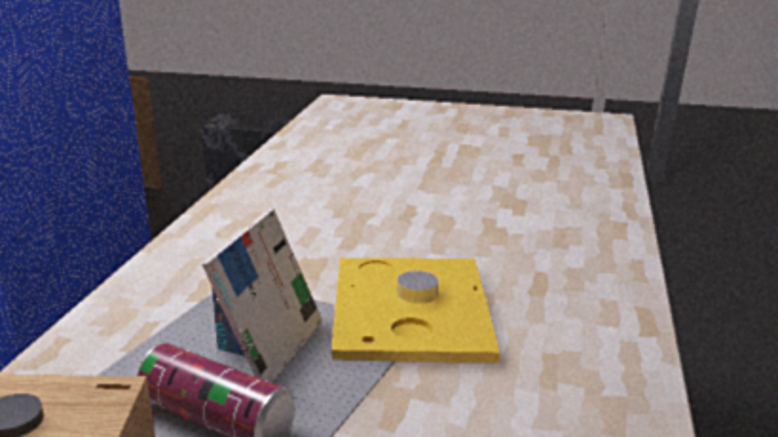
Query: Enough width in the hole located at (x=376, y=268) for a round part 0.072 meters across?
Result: No
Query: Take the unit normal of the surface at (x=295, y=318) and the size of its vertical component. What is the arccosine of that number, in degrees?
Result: About 67°
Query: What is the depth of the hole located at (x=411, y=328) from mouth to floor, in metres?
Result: About 0.008 meters
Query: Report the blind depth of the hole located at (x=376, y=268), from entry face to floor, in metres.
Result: About 0.004 meters
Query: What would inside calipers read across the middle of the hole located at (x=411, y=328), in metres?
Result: About 0.041 meters
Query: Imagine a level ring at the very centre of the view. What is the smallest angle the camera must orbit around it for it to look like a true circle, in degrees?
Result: About 67°
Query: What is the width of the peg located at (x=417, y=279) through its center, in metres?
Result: About 0.044 meters
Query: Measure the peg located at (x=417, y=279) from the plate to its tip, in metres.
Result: About 0.016 meters
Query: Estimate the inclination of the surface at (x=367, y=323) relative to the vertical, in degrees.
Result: About 90°
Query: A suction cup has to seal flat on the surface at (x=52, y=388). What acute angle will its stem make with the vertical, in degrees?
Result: About 0°
